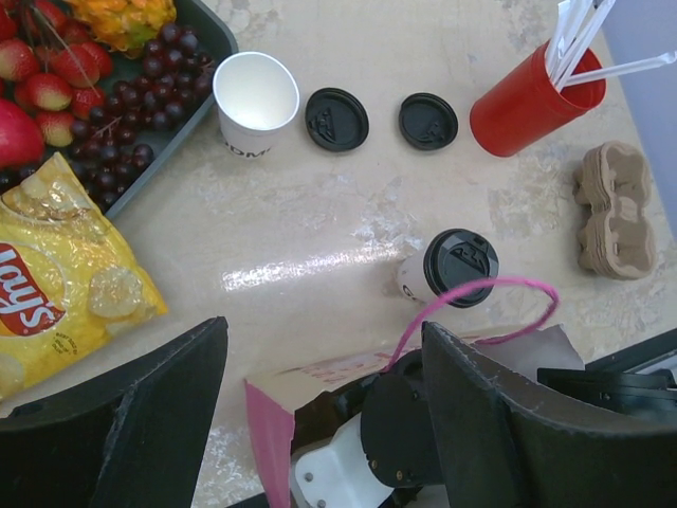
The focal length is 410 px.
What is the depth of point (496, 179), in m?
0.648
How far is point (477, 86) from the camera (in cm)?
67.1
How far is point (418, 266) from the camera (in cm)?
47.9
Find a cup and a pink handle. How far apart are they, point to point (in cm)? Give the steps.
Cup: at (257, 97), depth ~ 43.2 cm
Pink handle: at (463, 290), depth ~ 44.5 cm
Offset across the image ~ 30.0 cm
Depth offset = 44.5 - 43.2 = 1.3 cm
Total distance = sqrt(offset across the image**2 + depth offset**2) = sqrt(30.0**2 + 1.3**2) = 30.0 cm
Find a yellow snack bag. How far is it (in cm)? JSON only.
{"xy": [76, 288], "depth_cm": 36.5}
